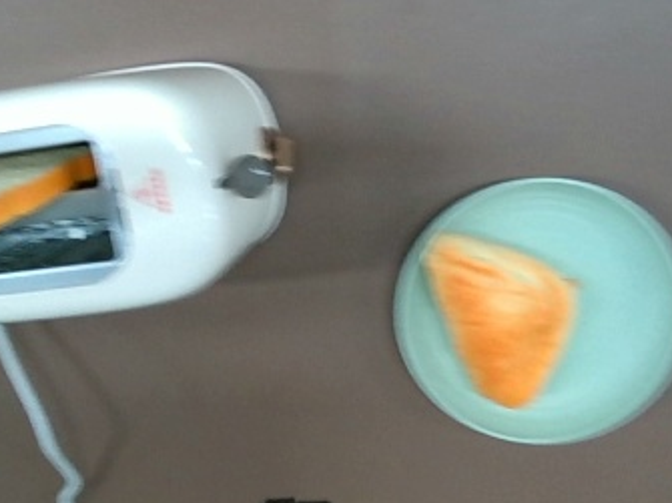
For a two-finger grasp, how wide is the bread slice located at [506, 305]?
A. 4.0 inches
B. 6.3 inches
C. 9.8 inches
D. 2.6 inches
A.
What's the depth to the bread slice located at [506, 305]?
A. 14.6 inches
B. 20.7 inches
B.
